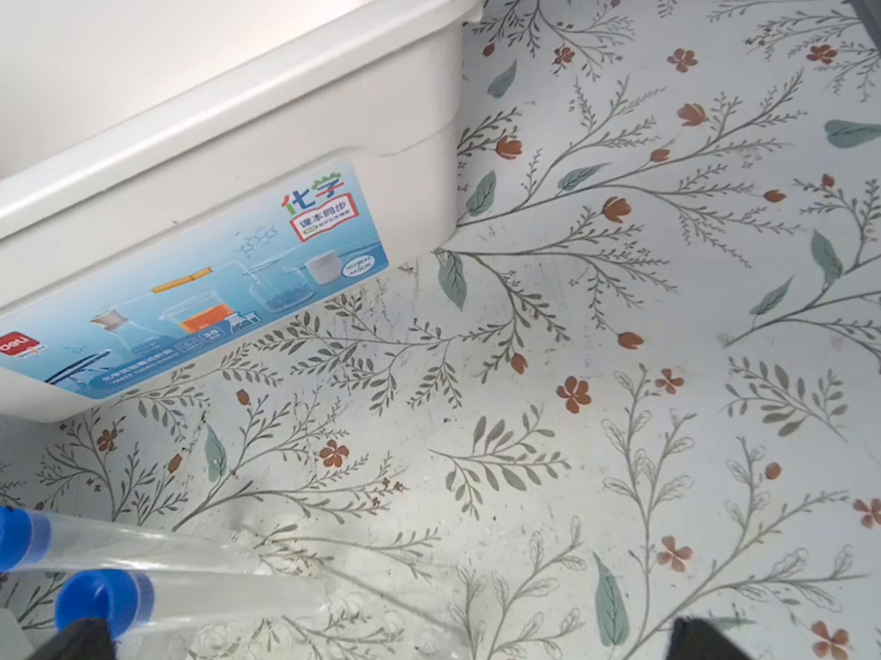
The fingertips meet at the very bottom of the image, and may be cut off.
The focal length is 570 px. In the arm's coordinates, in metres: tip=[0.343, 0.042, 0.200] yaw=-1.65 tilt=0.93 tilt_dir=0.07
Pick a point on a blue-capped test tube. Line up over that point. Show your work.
Blue-capped test tube: at (5, 539)
Where the gripper would land: (463, 630)
Gap right in the image ≈ -0.102 m
Gap up in the image ≈ 0.021 m
Image right, in the arm's axes = (cos(yaw), sin(yaw)) = (cos(-1.65), sin(-1.65)) = (-0.079, -0.997)
Image up, in the arm's axes = (-sin(yaw), cos(yaw)) = (0.997, -0.079)
Move = gap right * image right + gap up * image up = -0.102 * (-0.079, -0.997) + 0.021 * (0.997, -0.079) = (0.029, 0.100) m
Goal = tip + move = (0.343, 0.042) + (0.029, 0.100) = (0.372, 0.142) m
Length of the move = sqrt(0.029^2 + 0.100^2) = 0.104 m
Lined up already (within 0.02 m)? 0.104 >= 0.02, so no
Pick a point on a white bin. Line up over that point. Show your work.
White bin: at (61, 88)
Where the gripper would land: (463, 630)
Gap right in the image ≈ -0.237 m
Gap up in the image ≈ 0.295 m
Image right, in the arm's axes = (cos(yaw), sin(yaw)) = (cos(-1.65), sin(-1.65)) = (-0.079, -0.997)
Image up, in the arm's axes = (-sin(yaw), cos(yaw)) = (0.997, -0.079)
Move = gap right * image right + gap up * image up = -0.237 * (-0.079, -0.997) + 0.295 * (0.997, -0.079) = (0.313, 0.213) m
Goal = tip + move = (0.343, 0.042) + (0.313, 0.213) = (0.656, 0.255) m
Length of the move = sqrt(0.313^2 + 0.213^2) = 0.379 m
Lined up already (within 0.02 m)? 0.379 >= 0.02, so no
